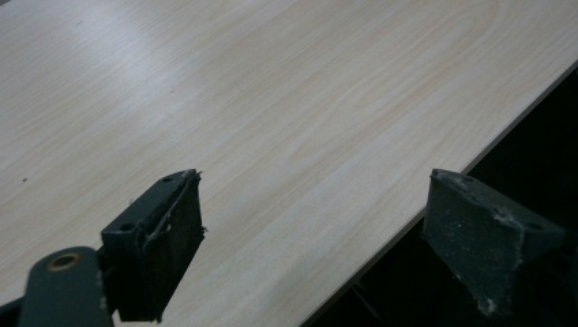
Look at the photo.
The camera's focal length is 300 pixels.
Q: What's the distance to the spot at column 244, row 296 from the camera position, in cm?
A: About 13.3 cm.
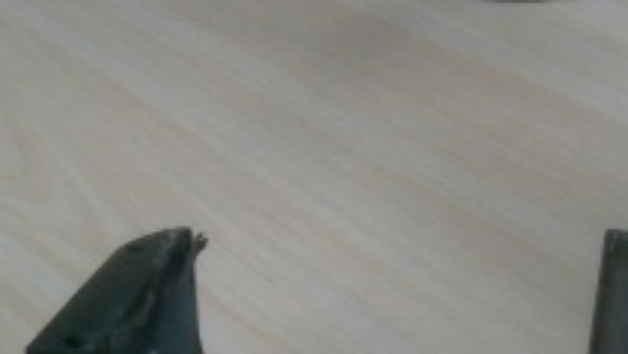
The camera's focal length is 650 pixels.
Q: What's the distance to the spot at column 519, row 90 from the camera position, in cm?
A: About 20.6 cm.
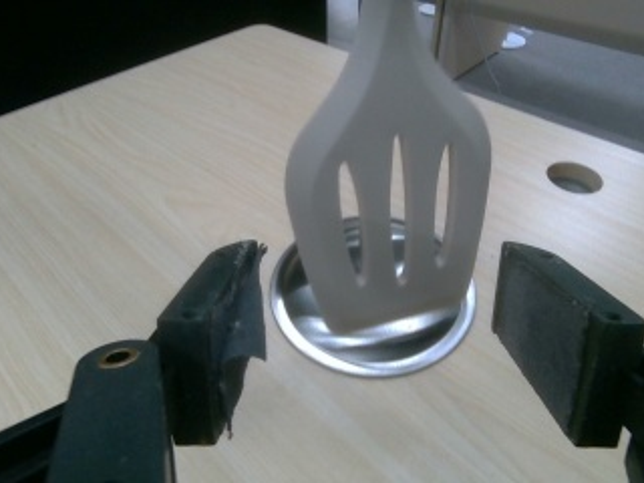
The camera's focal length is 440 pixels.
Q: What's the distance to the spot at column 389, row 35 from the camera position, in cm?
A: About 14.2 cm.
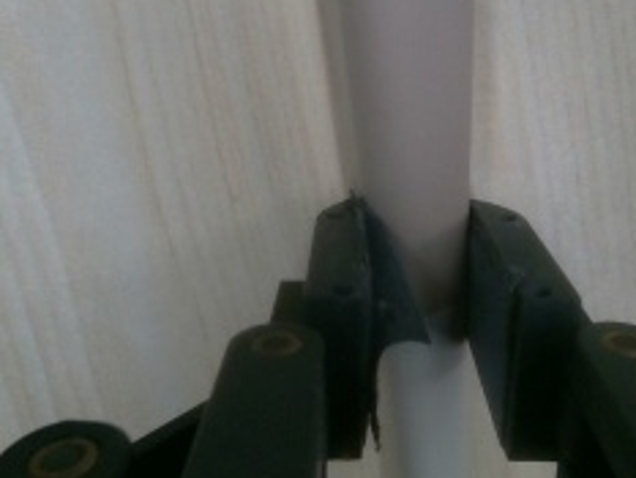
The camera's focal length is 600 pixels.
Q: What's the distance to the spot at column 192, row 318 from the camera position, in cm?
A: About 12.0 cm.
